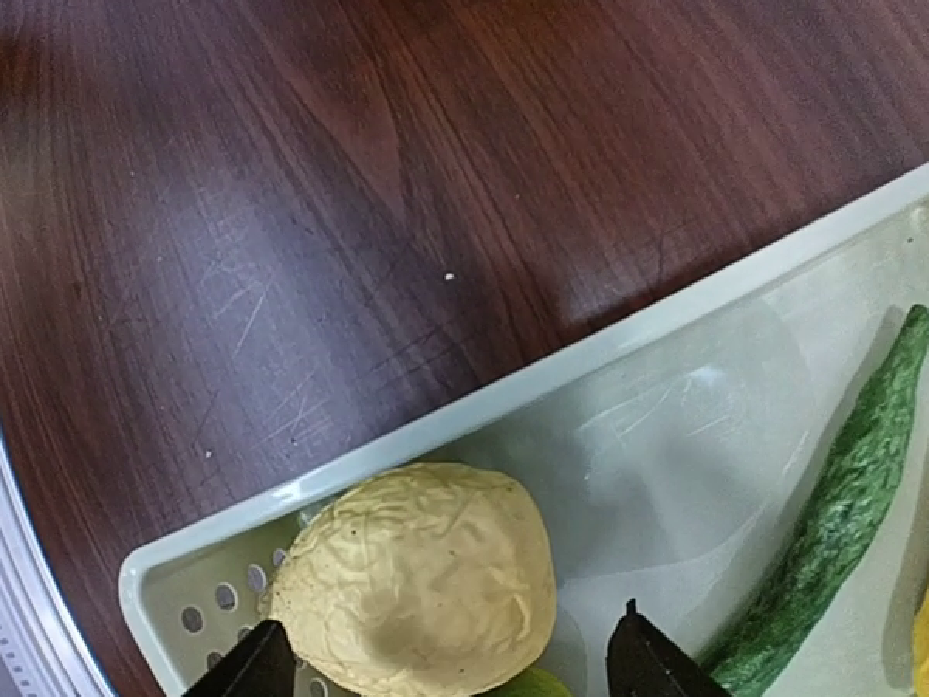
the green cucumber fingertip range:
0.123 meters
